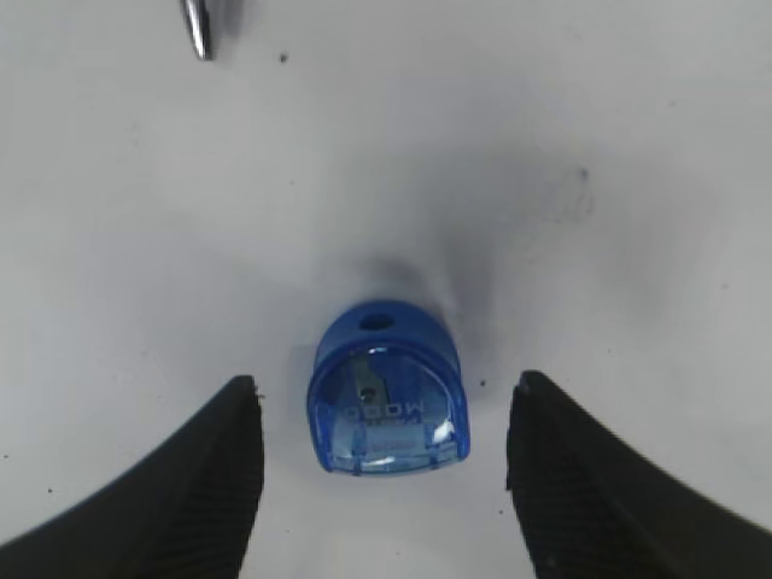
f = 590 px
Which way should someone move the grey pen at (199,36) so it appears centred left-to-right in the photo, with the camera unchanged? right
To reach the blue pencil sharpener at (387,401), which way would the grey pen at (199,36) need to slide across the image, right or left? right
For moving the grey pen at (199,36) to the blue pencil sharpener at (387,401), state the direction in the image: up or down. down
